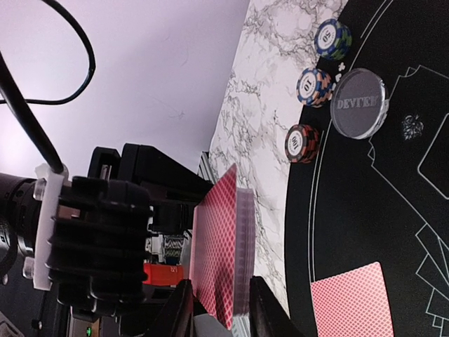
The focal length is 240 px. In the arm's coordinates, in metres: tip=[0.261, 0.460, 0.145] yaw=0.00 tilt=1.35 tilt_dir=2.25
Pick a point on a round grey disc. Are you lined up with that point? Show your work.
Round grey disc: at (359, 103)
Going straight down, the gripper lands at: (228, 288)
Error right in the image ≈ 0.010 m
Error up in the image ≈ 0.124 m
Image right, in the arm's axes = (cos(yaw), sin(yaw)) = (cos(0.00), sin(0.00)) = (1.000, 0.000)
Image up, in the arm's axes = (-sin(yaw), cos(yaw)) = (0.000, 1.000)
Move = error right · image right + error up · image up = 0.010 · (1.000, 0.000) + 0.124 · (0.000, 1.000) = (0.010, 0.124) m
Target = tip + move = (0.261, 0.460) + (0.010, 0.124) = (0.271, 0.584) m
Length of the move = √(0.010² + 0.124²) = 0.124 m
Lined up (within 0.02 m)? 0.124 ≥ 0.02, so no
